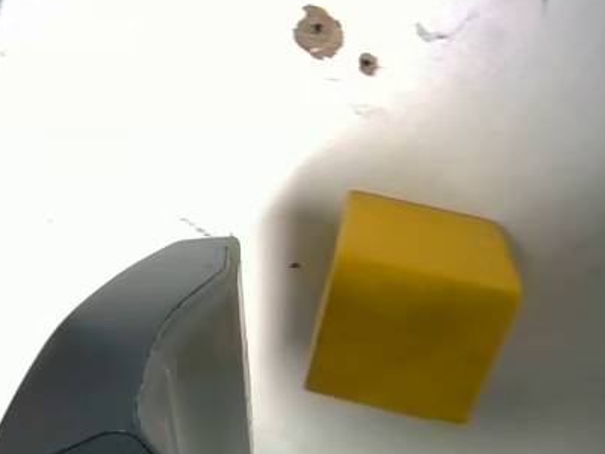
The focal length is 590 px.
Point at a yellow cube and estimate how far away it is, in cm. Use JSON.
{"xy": [412, 324], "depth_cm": 13.3}
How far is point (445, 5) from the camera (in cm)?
13.5
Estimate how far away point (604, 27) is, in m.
0.130
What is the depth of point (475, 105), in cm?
14.4
